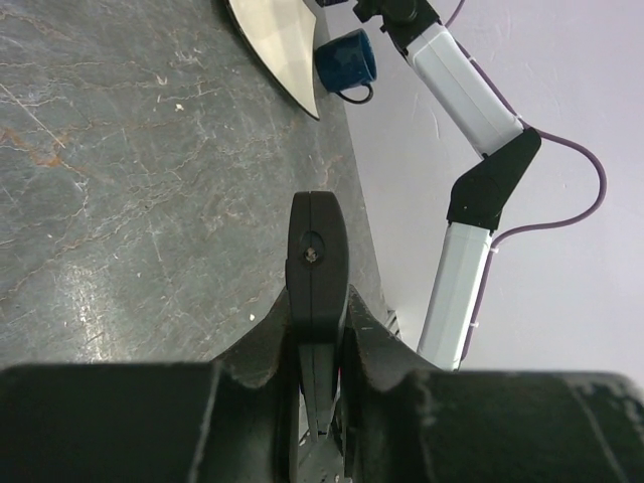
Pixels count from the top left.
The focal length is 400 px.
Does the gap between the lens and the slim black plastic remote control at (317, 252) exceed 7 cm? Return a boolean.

true

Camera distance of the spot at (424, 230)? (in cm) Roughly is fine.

I'd say 81 cm.

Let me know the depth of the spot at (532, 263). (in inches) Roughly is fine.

That's 30 in.

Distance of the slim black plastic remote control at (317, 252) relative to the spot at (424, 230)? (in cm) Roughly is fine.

roughly 75 cm

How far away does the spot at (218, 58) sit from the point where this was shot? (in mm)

It's roughly 408 mm from the lens.

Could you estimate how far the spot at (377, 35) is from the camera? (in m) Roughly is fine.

It's roughly 0.78 m from the lens.

